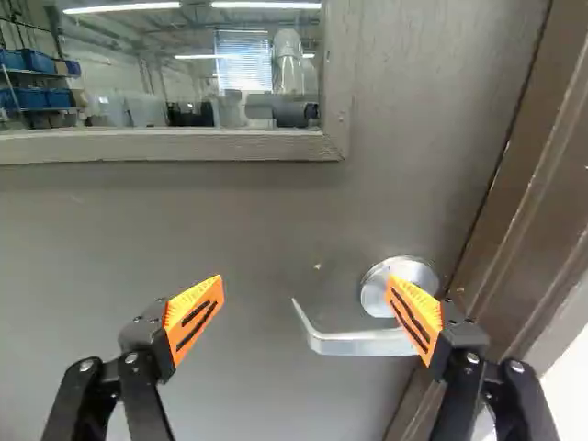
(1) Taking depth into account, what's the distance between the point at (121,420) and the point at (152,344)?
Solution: about 43.4 centimetres
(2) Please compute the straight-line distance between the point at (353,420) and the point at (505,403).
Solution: about 37.6 centimetres
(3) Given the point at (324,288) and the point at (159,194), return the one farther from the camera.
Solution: the point at (324,288)
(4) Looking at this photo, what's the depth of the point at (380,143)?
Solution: about 17.9 centimetres
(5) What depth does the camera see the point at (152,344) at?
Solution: about 10.8 centimetres
